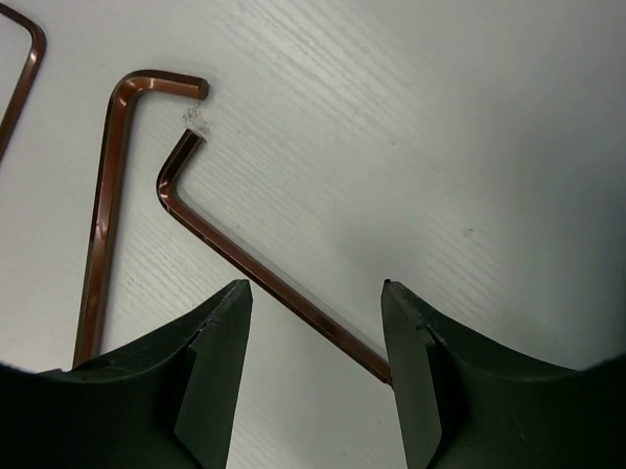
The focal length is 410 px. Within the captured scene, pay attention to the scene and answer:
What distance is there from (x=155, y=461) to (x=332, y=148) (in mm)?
151

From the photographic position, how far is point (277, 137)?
19.6 cm

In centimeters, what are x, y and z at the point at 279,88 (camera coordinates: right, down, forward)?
(-1.6, -6.9, 19.3)

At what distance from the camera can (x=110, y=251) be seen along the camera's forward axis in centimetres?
21.3

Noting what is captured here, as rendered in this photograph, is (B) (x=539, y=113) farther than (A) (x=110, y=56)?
No

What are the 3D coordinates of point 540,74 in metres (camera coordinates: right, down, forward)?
(0.099, -0.070, 0.177)

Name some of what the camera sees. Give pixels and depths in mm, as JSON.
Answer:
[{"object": "crosswise key", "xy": [265, 275], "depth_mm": 203}, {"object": "thin key", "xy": [14, 97], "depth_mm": 210}, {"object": "thicker key", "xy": [109, 202], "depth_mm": 206}]

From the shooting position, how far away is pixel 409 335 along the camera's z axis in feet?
0.33

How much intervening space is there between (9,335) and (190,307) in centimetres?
11.1

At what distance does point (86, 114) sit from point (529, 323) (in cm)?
24.0

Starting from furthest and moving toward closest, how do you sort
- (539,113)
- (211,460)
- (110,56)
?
1. (110,56)
2. (539,113)
3. (211,460)

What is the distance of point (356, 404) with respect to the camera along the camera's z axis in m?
0.21

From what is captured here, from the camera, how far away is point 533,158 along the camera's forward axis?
0.594 feet

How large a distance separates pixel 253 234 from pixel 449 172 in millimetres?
97

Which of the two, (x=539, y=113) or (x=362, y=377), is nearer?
(x=539, y=113)

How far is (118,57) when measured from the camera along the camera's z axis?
0.20 meters

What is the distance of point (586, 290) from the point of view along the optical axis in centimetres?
18.4

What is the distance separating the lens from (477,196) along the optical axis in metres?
0.19
